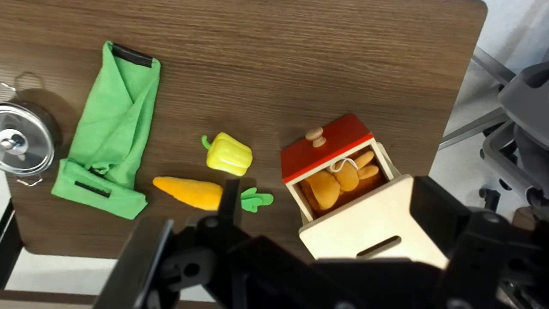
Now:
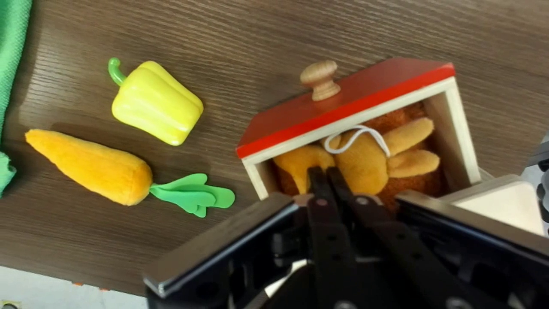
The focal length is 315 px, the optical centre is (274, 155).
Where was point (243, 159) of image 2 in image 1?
[286, 184]
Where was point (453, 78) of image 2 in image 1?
[373, 138]
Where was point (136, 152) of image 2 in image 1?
[213, 180]
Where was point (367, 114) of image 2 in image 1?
[339, 156]
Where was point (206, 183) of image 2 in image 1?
[256, 192]
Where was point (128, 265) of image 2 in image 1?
hidden
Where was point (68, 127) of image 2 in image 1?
[173, 172]
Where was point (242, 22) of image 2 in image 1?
[268, 104]
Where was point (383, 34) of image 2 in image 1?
[345, 100]
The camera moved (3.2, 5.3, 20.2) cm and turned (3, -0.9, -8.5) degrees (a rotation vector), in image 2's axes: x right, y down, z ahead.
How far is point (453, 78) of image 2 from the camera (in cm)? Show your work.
Match in image 1: (373, 138)
Lens distortion: small
Without the rotation = (373, 138) rotated by (-3, 0.9, 8.5) degrees = (379, 170)
Shift in y = 170 - 78 = 92 px
Pixels from centre = 170 - 155 = 15 px
Depth = (focal length * move down - pixels from centre * move ahead) / shift = (315 * 5.3 - 15 * 20.2) / 92 = (1669.5 - 303) / 92 = 1366.5 / 92 = 14.9 cm
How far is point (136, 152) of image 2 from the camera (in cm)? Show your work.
Match in image 1: (213, 180)
Lens distortion: small
Without the rotation = (213, 180) rotated by (-3, 0.9, 8.5) degrees = (214, 188)
Shift in x = 214 - 136 = 78 px
Pixels from centre = 214 - 274 = -60 px
Depth = (focal length * move right - pixels from centre * move ahead) / shift = (315 * 3.2 - (-60) * 20.2) / 78 = (1008 - (-1212)) / 78 = 2220 / 78 = 28.5 cm
